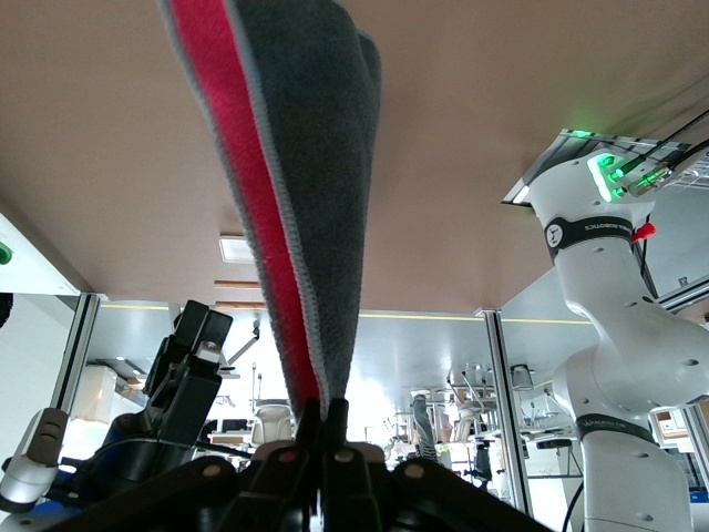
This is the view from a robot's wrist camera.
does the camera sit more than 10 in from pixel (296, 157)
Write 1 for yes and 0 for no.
0

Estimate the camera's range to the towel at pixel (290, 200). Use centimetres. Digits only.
14

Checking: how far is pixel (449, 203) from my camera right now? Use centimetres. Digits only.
80

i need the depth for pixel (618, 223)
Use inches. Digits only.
25

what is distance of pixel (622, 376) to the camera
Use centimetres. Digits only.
54

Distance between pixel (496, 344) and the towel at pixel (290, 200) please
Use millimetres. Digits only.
1290

